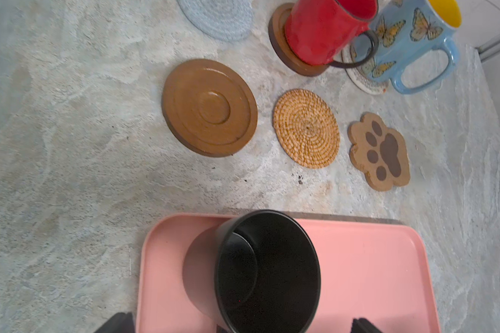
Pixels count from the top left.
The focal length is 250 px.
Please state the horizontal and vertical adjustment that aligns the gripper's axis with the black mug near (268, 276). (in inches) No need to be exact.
1 to the right and 4 down
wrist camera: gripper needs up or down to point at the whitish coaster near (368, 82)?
up
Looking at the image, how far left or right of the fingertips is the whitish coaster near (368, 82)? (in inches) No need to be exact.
8 to the right
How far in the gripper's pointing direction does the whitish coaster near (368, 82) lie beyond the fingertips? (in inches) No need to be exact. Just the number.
15
